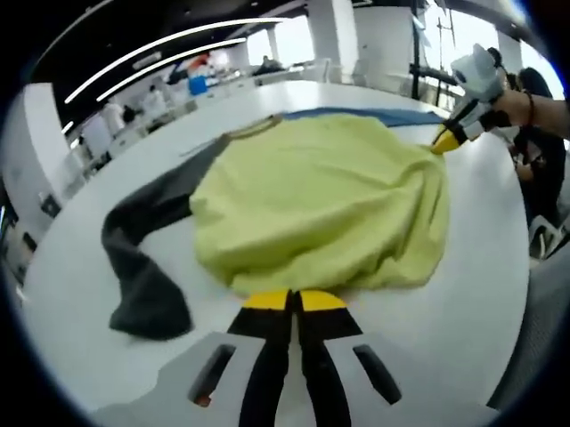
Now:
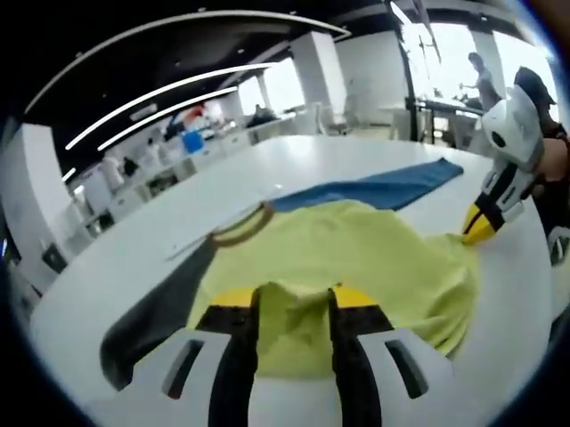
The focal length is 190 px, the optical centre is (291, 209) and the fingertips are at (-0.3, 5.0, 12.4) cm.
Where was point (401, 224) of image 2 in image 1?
[383, 127]
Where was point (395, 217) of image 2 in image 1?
[379, 123]
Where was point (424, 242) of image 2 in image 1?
[399, 142]
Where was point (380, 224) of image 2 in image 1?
[366, 127]
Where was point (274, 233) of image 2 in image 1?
[281, 131]
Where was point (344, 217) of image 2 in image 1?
[338, 122]
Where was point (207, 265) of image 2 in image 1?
[221, 150]
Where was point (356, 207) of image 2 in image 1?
[349, 116]
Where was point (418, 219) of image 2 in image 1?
[399, 133]
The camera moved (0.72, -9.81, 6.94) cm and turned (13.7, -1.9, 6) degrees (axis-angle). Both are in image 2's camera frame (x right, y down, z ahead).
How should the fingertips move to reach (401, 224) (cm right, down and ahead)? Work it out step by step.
Same point in image 1: (383, 127)
Lens distortion: too large to triangulate
Depth by eye ~ 20.3 cm
Right of the camera ~ 13.3 cm
Down from the camera ~ 1.8 cm
From the fingertips = (right, down, depth) - fingertips = (13.3, 1.8, 20.3) - (-0.3, 5.0, 12.4) = (13.6, -3.2, 7.9) cm
If I closed now, would that point be between the fingertips? no
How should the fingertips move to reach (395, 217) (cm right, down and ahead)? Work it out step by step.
Same point in image 1: (379, 123)
Lens distortion: too large to triangulate
Depth by eye ~ 21.1 cm
Right of the camera ~ 13.0 cm
Down from the camera ~ 1.0 cm
From the fingertips = (right, down, depth) - fingertips = (13.0, 1.0, 21.1) - (-0.3, 5.0, 12.4) = (13.3, -4.0, 8.7) cm
If I closed now, would that point be between the fingertips? no
